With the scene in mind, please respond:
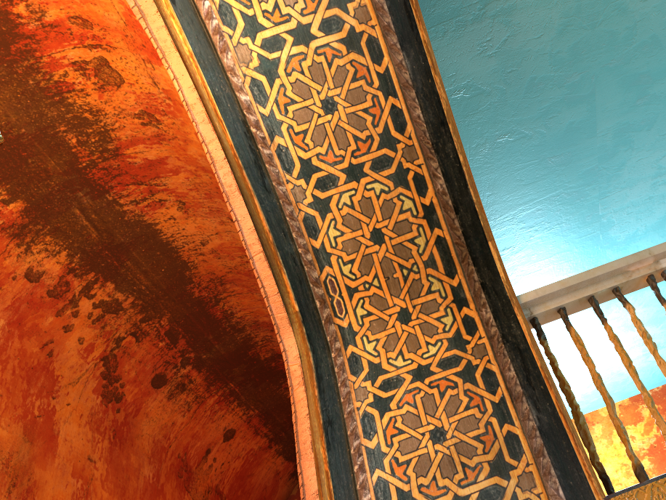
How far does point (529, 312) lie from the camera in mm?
3024

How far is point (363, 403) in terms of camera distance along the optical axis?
294 centimetres

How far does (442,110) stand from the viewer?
3.17 metres

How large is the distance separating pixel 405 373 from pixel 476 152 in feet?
5.79

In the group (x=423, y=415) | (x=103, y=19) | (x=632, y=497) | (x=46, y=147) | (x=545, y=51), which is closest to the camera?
(x=632, y=497)

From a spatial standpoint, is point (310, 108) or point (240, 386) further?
point (240, 386)

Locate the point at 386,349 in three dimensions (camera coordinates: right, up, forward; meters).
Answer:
(0.27, -0.50, 3.10)

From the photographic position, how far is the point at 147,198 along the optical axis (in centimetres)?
502

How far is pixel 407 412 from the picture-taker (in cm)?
282

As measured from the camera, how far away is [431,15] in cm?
344

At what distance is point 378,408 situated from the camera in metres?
2.89

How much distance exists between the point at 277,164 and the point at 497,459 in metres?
1.82

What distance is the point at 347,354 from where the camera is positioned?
316 centimetres

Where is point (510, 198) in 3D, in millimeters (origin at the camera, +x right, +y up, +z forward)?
(1271, 381, 4382)

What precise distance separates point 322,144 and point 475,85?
1.12 m

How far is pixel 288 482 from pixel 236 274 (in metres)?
3.28

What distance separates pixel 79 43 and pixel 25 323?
6.28 feet

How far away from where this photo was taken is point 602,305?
5389 millimetres

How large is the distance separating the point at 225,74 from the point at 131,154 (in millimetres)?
1763

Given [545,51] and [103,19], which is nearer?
[545,51]

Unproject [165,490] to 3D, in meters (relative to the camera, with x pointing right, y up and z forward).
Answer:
(-1.40, -2.10, 5.71)

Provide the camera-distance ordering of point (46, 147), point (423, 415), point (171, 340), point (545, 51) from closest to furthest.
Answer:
point (423, 415) → point (545, 51) → point (46, 147) → point (171, 340)

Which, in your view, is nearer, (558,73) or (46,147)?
(558,73)
